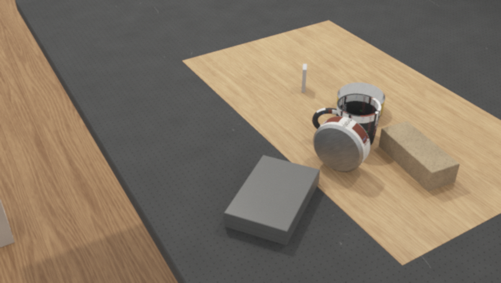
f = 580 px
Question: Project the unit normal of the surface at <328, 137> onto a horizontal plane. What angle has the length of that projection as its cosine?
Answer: 0°

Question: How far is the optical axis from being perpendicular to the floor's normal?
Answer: 36°

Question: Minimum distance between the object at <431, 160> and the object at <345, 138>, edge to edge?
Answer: 5.2 centimeters

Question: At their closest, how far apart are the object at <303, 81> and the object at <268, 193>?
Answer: 24.3 centimeters

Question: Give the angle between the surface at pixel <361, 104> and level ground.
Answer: 88°

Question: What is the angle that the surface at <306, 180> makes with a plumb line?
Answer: 90°

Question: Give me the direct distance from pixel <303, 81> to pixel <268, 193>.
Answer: 33.0 centimeters

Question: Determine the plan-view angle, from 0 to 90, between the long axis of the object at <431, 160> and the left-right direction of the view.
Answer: 65°

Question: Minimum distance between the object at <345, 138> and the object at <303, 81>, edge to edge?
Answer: 18.8 centimeters

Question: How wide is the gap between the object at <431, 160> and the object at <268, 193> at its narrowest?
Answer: 13.8 centimeters

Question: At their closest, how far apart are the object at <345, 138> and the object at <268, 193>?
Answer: 3.8 centimeters

